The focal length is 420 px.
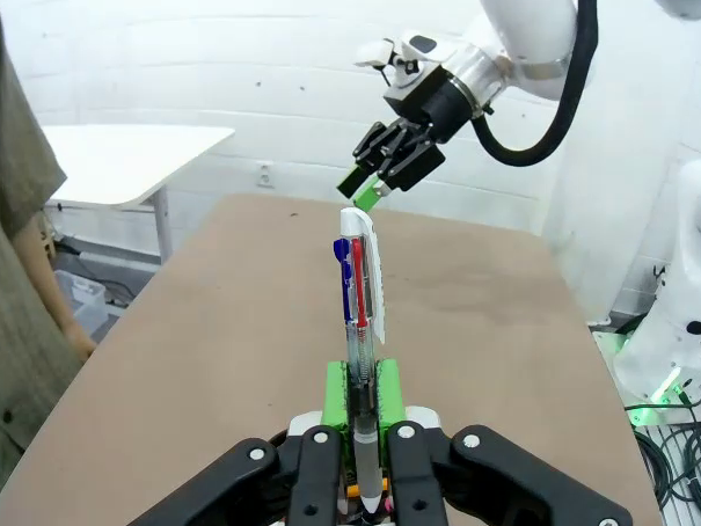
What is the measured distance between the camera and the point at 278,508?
0.308 feet

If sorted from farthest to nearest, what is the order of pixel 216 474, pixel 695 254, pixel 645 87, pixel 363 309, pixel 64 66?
1. pixel 64 66
2. pixel 645 87
3. pixel 695 254
4. pixel 363 309
5. pixel 216 474

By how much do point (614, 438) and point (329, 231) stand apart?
1.624 feet

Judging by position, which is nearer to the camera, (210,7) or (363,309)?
(363,309)

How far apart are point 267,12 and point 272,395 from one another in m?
1.51

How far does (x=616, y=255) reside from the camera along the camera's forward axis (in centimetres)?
163.8

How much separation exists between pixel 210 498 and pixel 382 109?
162.3 cm

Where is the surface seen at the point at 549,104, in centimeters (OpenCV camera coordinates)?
(78.1, -62.4, 144.1)

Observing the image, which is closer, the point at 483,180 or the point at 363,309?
the point at 363,309

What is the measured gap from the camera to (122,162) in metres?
0.89

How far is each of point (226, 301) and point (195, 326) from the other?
5.4 cm

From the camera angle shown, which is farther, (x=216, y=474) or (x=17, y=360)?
(x=17, y=360)

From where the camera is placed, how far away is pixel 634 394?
57.3cm

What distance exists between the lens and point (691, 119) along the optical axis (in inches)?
51.16

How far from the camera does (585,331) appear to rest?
1.642 feet

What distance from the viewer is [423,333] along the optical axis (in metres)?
0.47

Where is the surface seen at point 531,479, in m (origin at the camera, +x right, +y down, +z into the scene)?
(0.040, 0.047, 0.078)

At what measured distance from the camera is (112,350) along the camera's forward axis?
39.2cm

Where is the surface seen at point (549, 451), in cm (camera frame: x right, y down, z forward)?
(18.9, 17.6, 33.8)

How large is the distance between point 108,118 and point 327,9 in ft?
3.72

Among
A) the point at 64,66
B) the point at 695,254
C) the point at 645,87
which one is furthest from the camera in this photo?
the point at 64,66

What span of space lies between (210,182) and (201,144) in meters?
0.79

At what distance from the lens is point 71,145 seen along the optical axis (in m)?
1.01
